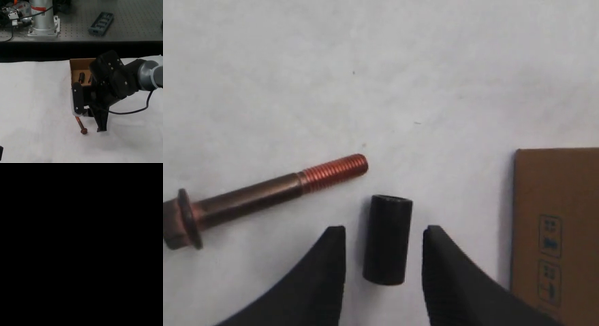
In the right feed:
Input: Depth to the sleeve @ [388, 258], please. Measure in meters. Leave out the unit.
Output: 0.133
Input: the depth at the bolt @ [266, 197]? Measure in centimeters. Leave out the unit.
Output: 12.0
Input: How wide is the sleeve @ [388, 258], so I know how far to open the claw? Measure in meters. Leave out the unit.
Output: 0.017
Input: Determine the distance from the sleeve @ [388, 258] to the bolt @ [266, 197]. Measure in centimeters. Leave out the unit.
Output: 5.3
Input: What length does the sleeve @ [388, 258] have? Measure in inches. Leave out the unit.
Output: 1.4
